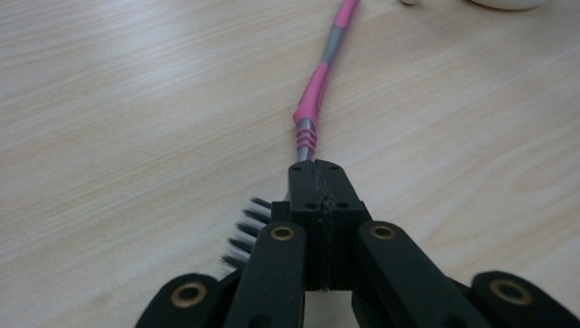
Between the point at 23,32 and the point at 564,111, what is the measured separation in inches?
11.40

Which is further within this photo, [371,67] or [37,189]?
[371,67]

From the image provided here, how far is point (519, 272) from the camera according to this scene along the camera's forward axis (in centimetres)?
10.2

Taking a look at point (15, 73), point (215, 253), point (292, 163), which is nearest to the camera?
point (215, 253)

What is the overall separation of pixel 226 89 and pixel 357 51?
0.244ft

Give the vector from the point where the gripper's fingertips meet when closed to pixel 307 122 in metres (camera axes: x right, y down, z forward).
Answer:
(-0.003, -0.025, 0.017)

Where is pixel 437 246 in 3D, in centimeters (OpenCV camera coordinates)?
(5.4, 3.0, 10.6)

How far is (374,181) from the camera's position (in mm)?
119

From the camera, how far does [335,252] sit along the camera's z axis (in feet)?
0.25

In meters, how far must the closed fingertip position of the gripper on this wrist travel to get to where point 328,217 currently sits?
0.04

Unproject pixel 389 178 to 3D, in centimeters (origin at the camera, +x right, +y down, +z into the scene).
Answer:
(4.1, 0.6, 12.0)

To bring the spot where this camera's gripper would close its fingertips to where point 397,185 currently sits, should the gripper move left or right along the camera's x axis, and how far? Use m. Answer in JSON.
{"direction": "right", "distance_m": 0.033}

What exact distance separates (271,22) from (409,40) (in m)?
0.08

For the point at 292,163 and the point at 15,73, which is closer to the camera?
the point at 292,163

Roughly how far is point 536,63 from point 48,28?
275 millimetres

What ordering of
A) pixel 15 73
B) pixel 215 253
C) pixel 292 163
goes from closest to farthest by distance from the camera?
pixel 215 253 < pixel 292 163 < pixel 15 73

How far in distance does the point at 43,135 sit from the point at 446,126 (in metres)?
0.18

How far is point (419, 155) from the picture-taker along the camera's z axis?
126 millimetres

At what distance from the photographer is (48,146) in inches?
4.98

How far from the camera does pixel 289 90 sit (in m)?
0.14

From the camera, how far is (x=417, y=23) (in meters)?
0.17

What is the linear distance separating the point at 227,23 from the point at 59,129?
0.342 feet

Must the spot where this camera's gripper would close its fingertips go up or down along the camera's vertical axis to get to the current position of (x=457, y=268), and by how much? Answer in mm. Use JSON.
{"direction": "down", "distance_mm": 30}

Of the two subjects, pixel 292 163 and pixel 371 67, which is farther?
pixel 371 67

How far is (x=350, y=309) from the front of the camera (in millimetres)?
86

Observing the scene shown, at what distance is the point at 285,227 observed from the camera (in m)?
0.07

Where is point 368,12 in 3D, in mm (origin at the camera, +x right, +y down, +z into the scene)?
(49, -92, 180)
